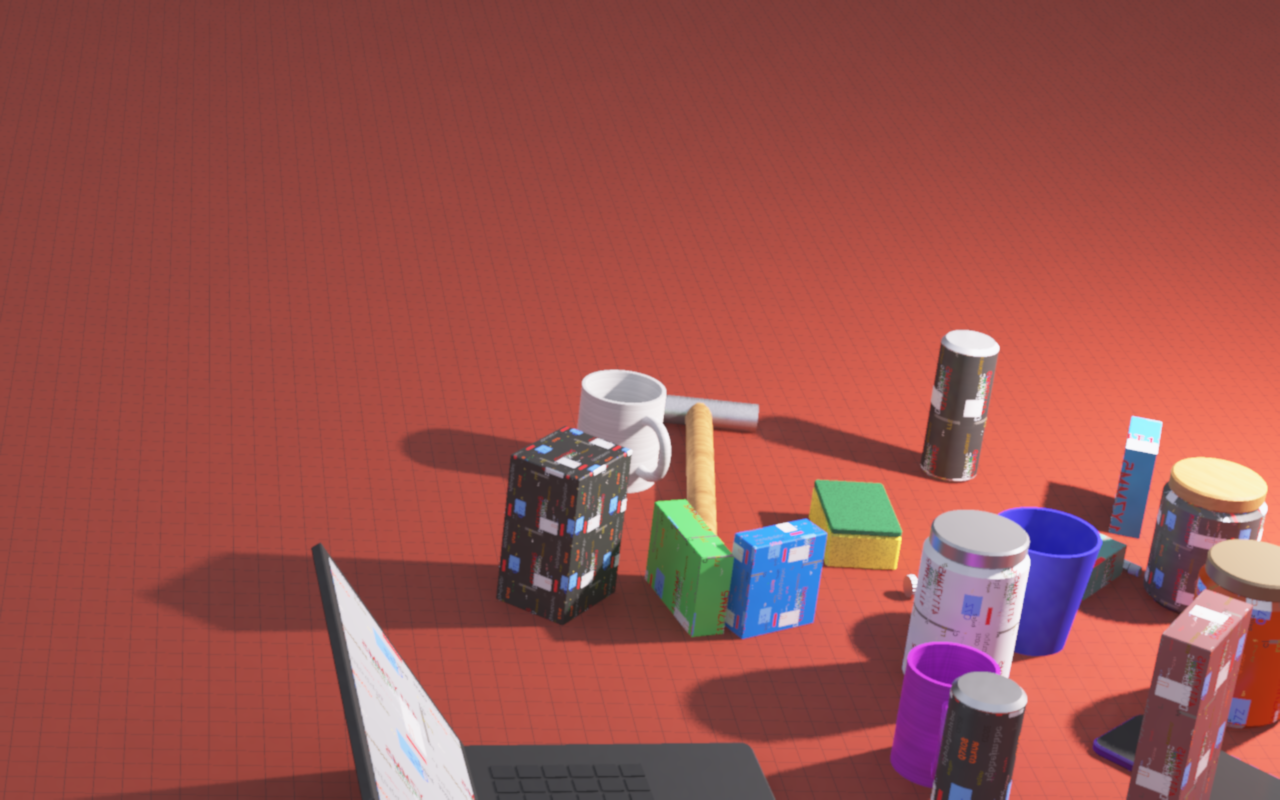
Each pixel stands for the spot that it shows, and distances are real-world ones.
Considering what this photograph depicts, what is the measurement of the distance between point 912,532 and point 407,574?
0.468m

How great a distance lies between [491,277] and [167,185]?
0.407 m

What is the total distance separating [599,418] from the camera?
239.7 centimetres

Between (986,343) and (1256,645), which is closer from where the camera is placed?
(1256,645)

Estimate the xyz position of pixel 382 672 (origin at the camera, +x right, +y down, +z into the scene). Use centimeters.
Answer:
(-17.3, 18.3, 183.6)

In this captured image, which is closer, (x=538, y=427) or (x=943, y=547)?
(x=943, y=547)

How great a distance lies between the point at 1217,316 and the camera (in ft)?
9.840

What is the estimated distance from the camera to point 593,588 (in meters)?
2.210

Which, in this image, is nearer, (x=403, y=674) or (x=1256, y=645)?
(x=403, y=674)

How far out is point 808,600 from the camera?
2222 millimetres

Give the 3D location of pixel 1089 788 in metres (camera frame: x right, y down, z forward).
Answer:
(0.337, 0.291, 2.044)

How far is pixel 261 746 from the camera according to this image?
6.458 feet

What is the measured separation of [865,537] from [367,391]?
1.713ft

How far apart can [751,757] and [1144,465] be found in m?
0.592

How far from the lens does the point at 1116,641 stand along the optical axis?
2.267m

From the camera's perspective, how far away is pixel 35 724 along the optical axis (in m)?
1.961

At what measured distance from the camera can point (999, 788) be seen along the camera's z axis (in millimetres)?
1898

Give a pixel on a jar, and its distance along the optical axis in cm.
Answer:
[971, 584], 209.1 cm
